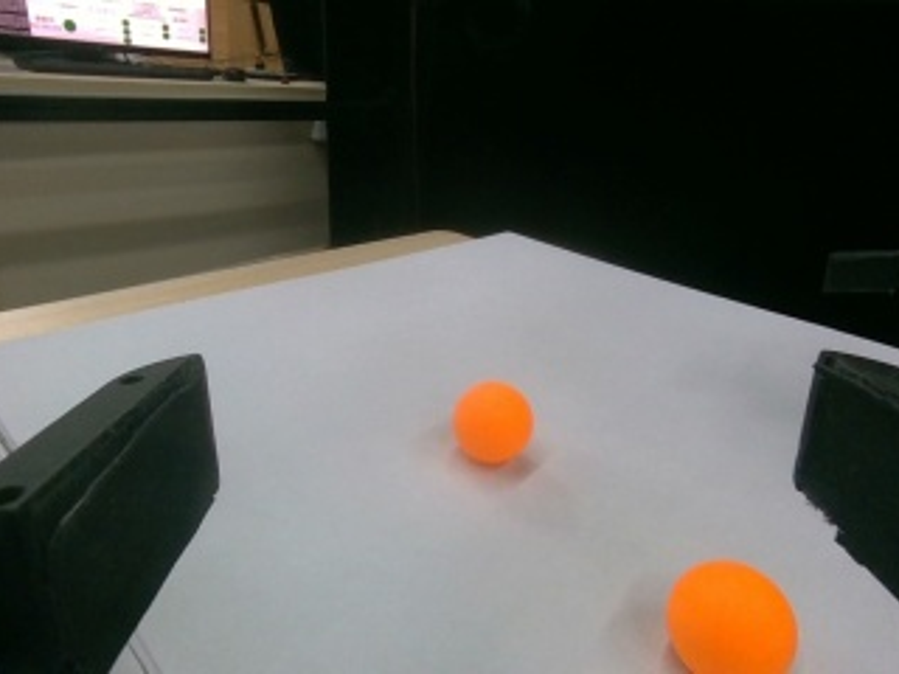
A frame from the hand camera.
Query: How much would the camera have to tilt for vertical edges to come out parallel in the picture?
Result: 25°
